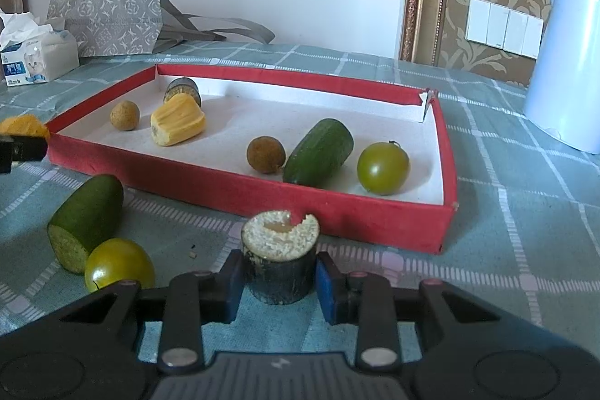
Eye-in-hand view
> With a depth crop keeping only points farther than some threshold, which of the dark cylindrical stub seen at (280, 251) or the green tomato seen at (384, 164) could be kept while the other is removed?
The green tomato.
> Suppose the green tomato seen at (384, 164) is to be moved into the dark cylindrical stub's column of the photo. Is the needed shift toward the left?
Yes.
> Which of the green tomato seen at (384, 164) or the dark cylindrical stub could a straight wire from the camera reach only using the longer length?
The green tomato.
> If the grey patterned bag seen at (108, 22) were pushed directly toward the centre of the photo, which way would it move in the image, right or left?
Right.
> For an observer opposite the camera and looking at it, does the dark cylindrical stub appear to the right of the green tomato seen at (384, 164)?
Yes.
